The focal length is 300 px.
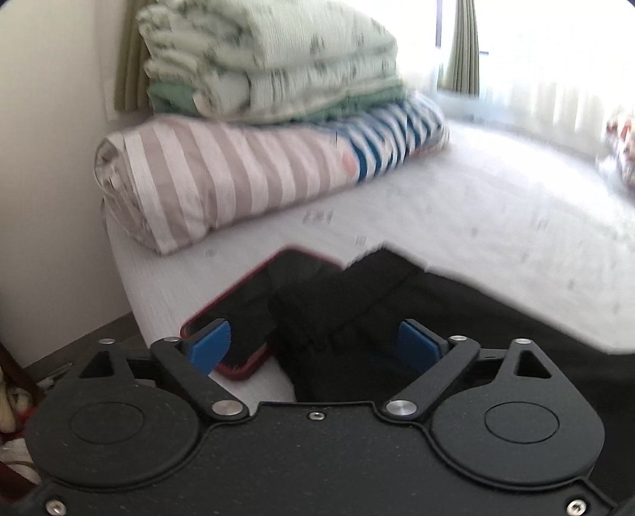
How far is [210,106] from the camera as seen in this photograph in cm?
38.1

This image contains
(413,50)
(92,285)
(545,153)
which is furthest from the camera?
(413,50)

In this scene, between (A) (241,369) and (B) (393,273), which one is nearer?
(A) (241,369)

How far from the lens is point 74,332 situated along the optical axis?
0.672 meters

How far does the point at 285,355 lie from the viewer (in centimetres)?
22.1

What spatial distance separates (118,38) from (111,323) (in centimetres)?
83.0

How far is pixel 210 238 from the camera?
15.32 inches

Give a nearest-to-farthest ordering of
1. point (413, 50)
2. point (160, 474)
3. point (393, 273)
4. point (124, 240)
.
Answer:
1. point (160, 474)
2. point (393, 273)
3. point (124, 240)
4. point (413, 50)

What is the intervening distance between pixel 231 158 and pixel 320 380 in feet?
0.967

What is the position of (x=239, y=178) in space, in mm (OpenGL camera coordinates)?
(-101, 93, -363)

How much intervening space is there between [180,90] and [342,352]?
45.1 centimetres

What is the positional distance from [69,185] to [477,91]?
6.169ft

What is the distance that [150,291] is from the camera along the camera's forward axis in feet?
0.972

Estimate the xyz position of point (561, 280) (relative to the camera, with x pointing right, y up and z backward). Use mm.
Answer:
(336, -41, -299)

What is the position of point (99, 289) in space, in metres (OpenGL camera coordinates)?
(-0.657, -0.116, -0.697)

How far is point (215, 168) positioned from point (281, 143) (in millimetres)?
122

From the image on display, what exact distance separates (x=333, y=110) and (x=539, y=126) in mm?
1420

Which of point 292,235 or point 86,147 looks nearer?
point 292,235

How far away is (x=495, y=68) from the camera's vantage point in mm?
1191

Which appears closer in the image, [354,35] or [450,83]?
[354,35]

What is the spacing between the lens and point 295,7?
31.2 cm

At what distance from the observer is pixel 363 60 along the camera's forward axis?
50.8 centimetres

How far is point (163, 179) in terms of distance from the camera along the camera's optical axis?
0.996 feet
